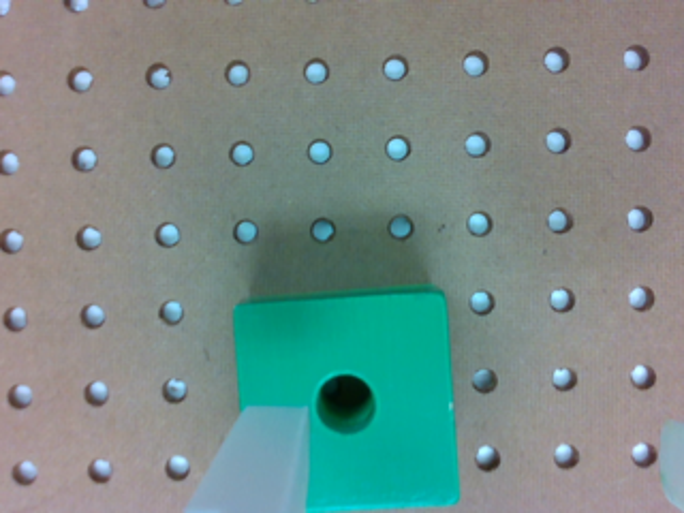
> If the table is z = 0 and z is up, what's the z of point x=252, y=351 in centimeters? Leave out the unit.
3.0
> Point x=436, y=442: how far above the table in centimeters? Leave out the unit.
3.0
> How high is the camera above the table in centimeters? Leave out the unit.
21.1
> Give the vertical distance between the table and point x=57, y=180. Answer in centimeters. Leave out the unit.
0.0
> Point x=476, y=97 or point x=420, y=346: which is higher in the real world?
point x=420, y=346
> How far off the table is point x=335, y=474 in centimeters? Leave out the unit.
3.0
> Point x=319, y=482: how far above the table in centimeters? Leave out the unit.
3.0
